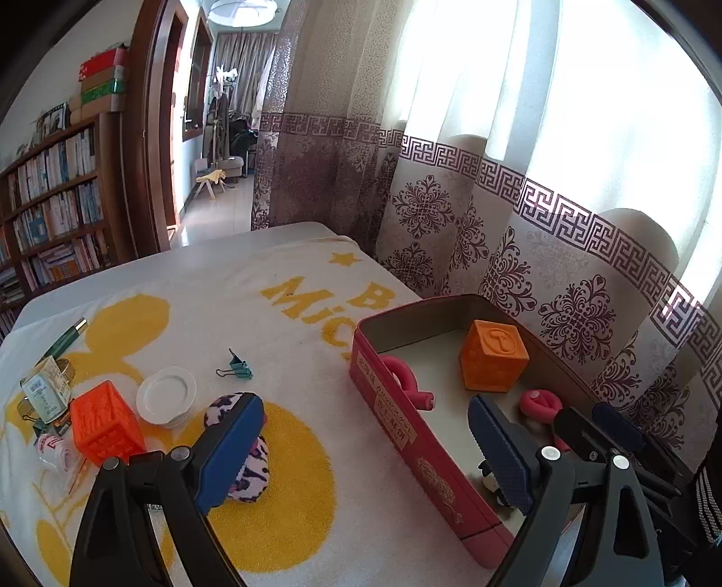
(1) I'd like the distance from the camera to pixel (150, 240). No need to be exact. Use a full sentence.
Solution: The distance from the camera to pixel (150, 240) is 1.12 metres.
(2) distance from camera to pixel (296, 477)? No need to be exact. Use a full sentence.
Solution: From the look of it, pixel (296, 477) is 0.18 metres from the camera.
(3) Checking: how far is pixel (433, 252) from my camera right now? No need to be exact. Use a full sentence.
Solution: In this image, the depth of pixel (433, 252) is roughly 0.60 metres.
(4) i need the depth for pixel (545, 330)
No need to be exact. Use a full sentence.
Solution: Seen from the camera, pixel (545, 330) lies at a depth of 0.34 metres.
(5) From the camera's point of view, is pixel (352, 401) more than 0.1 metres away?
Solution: yes
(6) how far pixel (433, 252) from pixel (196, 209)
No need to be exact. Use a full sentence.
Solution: The 3D distance between pixel (433, 252) and pixel (196, 209) comes to 2.98 metres.
